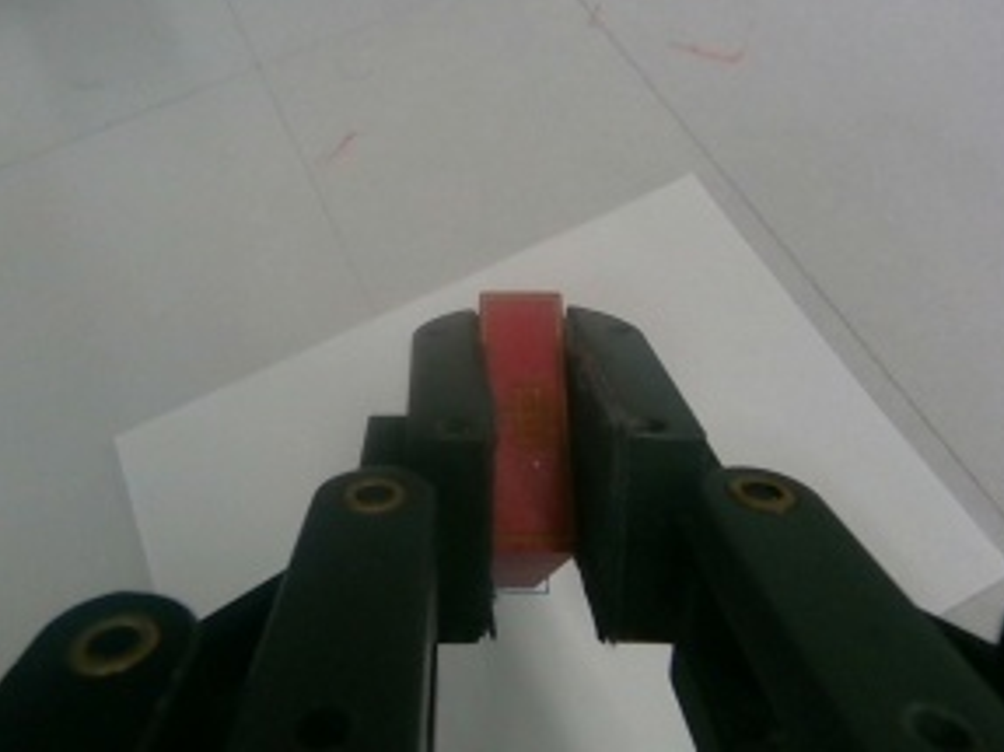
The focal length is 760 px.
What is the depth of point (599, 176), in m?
0.19
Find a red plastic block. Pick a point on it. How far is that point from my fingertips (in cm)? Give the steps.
Where the fingertips would meet: pixel (513, 375), depth ≈ 11.2 cm
Red plastic block: pixel (519, 316), depth ≈ 10.8 cm
Ahead = object depth - fingertip depth = 10.8 - 11.2 = -0.4 cm
Right of the fingertips ≈ 0.1 cm
Down from the fingertips ≈ -0.9 cm
Straight-line distance = sqrt(ahead^2 + right^2 + down^2) = sqrt((-0.4)^2 + 0.1^2 + (-0.9)^2) = 1.0 cm
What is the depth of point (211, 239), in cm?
19.1
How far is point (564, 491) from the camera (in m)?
0.09
